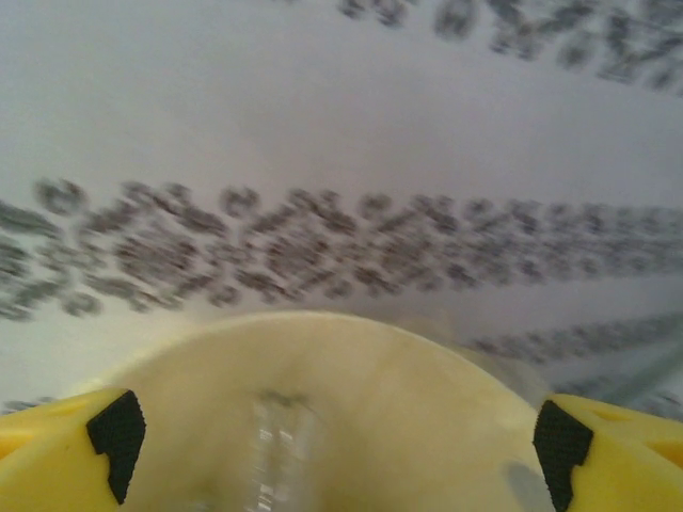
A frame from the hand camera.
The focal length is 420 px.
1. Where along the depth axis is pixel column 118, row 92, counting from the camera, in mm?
Maybe 121 millimetres.
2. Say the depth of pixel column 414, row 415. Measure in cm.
Estimated at 25.4 centimetres.
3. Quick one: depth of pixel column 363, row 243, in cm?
The camera is 20.3 centimetres from pixel column 363, row 243.
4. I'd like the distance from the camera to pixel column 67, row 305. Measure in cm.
Close to 17.2 centimetres.
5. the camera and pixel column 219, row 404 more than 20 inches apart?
no
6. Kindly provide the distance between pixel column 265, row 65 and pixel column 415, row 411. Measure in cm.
I'd say 20.7 centimetres.
